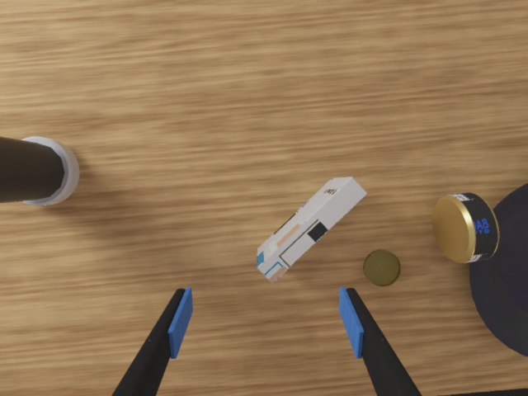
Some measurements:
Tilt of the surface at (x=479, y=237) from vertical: 85°
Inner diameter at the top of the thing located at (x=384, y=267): 5 cm
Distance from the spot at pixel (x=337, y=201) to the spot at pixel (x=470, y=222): 16 cm
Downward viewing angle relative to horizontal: 87°
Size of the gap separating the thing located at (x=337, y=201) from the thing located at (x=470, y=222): 12 cm
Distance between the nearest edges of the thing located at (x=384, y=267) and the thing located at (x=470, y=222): 5 cm
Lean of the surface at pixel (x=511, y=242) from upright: 88°
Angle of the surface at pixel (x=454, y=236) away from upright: 0°
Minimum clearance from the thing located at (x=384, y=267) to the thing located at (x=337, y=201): 9 cm
